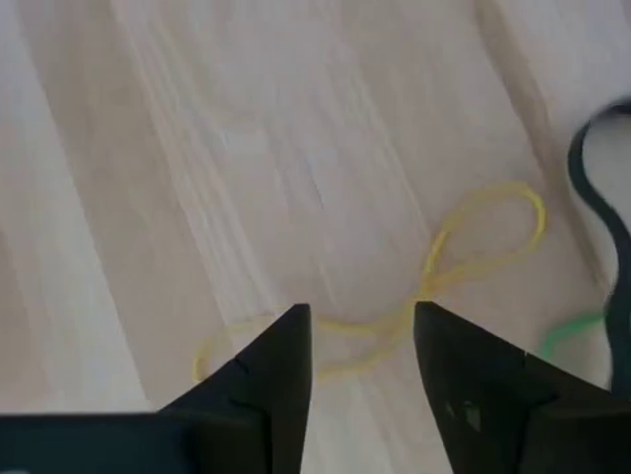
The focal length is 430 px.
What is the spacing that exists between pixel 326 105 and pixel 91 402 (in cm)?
16.9

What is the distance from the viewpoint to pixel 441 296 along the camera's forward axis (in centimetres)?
16.3

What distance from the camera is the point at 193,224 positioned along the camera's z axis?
18.6 cm

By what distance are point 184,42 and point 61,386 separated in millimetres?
168

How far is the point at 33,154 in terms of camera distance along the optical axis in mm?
206

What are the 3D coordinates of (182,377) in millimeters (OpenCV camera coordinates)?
(-58, 61, 185)

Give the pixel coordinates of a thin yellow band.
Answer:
(475,257)

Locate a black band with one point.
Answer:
[626, 282]

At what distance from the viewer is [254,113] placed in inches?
7.19

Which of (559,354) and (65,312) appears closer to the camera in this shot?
(559,354)

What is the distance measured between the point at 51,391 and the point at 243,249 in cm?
11.6

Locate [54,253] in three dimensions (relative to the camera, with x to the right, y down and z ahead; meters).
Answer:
(-0.123, 0.008, 0.201)

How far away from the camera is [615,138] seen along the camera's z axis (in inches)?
5.98

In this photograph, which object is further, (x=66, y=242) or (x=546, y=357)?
(x=66, y=242)

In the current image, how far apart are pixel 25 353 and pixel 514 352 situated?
219 mm

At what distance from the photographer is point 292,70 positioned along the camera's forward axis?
0.180 m

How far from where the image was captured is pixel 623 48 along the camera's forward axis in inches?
6.01

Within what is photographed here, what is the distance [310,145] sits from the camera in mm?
177
